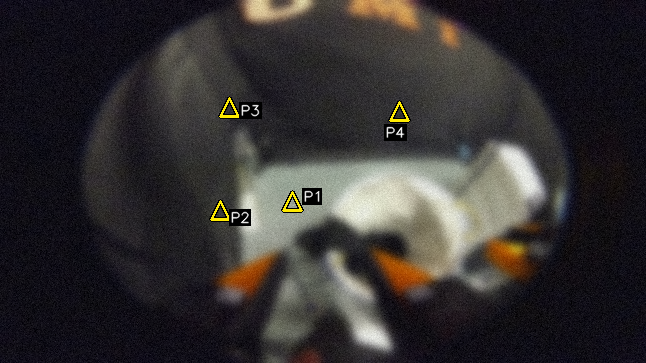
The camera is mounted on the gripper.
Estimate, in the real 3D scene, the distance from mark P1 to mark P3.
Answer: 0.671 meters
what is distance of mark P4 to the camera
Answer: 0.701 meters
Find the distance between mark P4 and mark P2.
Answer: 1.087 meters
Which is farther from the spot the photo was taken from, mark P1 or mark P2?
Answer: mark P1
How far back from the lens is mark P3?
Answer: 0.624 meters
